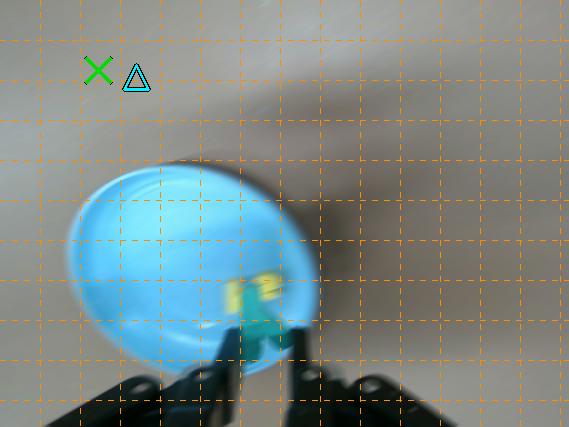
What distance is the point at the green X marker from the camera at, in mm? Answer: 238 millimetres
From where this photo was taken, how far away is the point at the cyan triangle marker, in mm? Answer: 237 millimetres
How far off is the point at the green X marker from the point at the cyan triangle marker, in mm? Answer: 27 millimetres
